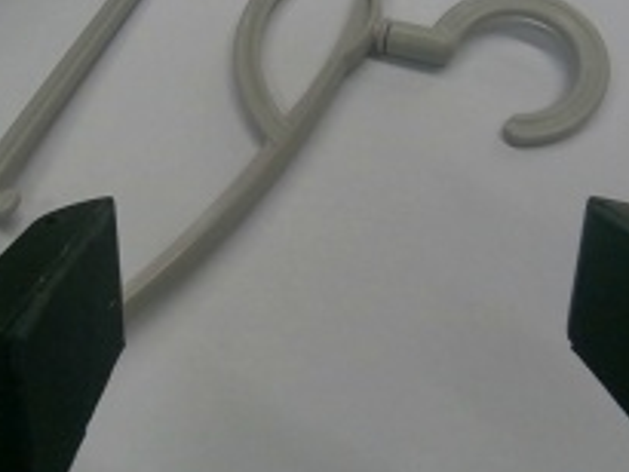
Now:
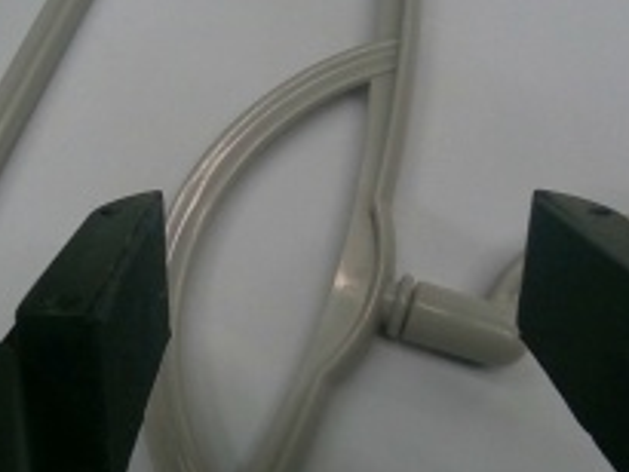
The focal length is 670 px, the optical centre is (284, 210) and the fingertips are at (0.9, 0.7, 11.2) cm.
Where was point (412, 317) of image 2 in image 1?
[391, 35]
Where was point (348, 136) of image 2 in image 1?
out of view
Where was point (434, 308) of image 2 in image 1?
[403, 28]
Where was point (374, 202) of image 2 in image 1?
out of view
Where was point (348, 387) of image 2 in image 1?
[353, 79]
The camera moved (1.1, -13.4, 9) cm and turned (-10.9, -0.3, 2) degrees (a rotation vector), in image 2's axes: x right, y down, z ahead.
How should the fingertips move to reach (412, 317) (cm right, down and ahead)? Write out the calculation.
Same point in image 1: (391, 35)
Lens distortion: small
Corrected for the turn = (391, 35) rotated by (10.9, 0.3, -2) degrees = (394, -114)
Parallax in y = -114 - 317 = -431 px
Pixels from centre = -114 - 210 = -324 px
Depth = (focal length * move down - pixels from centre * move ahead) / parallax = (670 * (-13.4) - (-324) * 9) / (-431) = (-8978 - (-2916)) / (-431) = -6062 / (-431) = 14.1 cm
Right of the camera = (x - centre x) * depth / focal length = (412 - 284) * 14.1 / 670 = 2.7 cm
Down from the camera = (y - centre y) * depth / focal length = (317 - 210) * 14.1 / 670 = 2.3 cm
Offset = (right, down, depth) - fingertips = (2.7, 2.3, 14.1) - (0.9, 0.7, 11.2) = (1.8, 1.6, 2.9) cm
Between the fingers? no
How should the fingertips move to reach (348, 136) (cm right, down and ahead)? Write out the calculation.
Same point in image 1: out of view, so can't triangulate
Estimated depth ≈ 16.3 cm
Right of the camera = (x - centre x) * depth / focal length = (348 - 284) * 16.3 / 670 = 1.6 cm
Down from the camera = (y - centre y) * depth / focal length = (136 - 210) * 16.3 / 670 = -1.8 cm
Offset = (right, down, depth) - fingertips = (1.6, -1.8, 16.3) - (0.9, 0.7, 11.2) = (0.7, -2.5, 5.1) cm
Between the fingers? no
